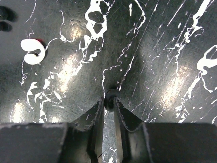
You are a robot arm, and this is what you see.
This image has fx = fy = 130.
(1) From the camera's point of view, is the white curled bud at (32, 51) more than 7 cm away? Yes or no?
Solution: yes
(2) From the camera's point of view, is the spot at pixel (37, 89) more than 40 cm away? Yes or no?
Solution: no
(3) From the camera's point of view, is the spot at pixel (98, 23) more than 21 cm away? Yes or no?
Solution: no
(4) From the camera's point of view, is the spot at pixel (53, 85) more than 11 cm away? Yes or no?
Solution: yes
(5) From the camera's point of view, is the spot at pixel (136, 32) more than 5.6 cm away? Yes or no?
Solution: yes
